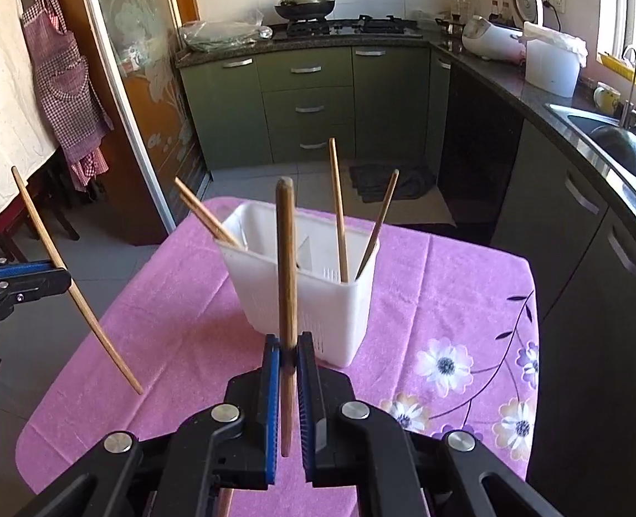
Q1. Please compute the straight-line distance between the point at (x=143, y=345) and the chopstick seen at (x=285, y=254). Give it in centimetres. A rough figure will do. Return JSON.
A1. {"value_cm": 38}

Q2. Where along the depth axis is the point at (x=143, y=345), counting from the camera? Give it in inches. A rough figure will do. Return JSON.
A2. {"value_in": 16}

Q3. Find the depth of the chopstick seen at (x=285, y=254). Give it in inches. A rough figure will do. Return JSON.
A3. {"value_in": 4}

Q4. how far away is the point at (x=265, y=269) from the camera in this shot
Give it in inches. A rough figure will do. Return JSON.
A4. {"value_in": 11}

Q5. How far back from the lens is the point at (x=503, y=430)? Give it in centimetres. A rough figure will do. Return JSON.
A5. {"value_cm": 30}

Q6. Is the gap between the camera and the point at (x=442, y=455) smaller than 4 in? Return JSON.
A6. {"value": true}

